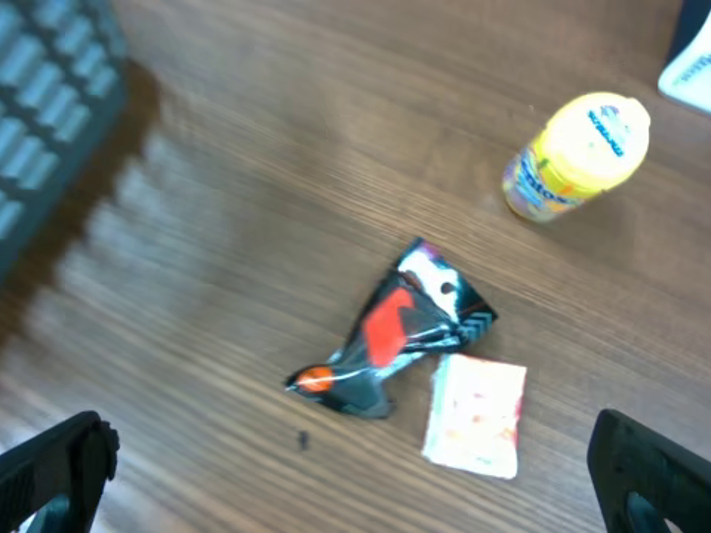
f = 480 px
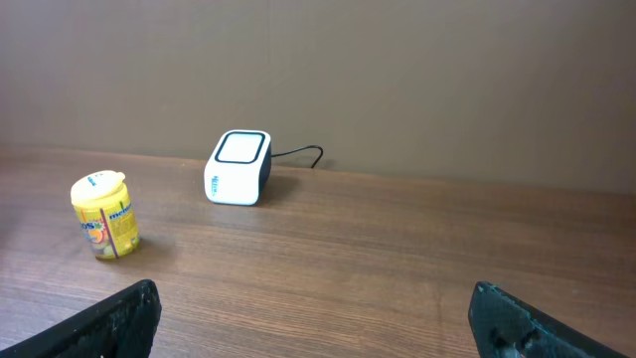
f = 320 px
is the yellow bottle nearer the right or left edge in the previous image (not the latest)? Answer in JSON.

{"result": "right"}

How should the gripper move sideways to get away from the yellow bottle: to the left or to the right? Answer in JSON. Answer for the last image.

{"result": "right"}

